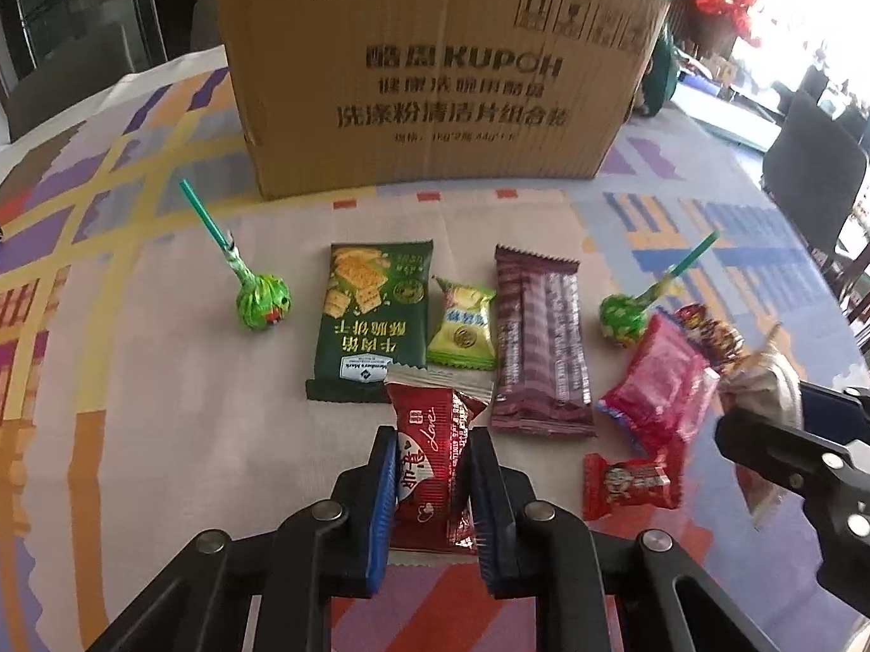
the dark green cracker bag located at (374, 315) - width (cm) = 4.6
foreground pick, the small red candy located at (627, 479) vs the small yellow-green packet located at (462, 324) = small red candy
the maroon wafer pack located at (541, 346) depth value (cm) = 16.8
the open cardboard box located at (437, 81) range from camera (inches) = 6.5
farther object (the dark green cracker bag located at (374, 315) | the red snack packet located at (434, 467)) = dark green cracker bag
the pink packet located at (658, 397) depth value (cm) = 15.1
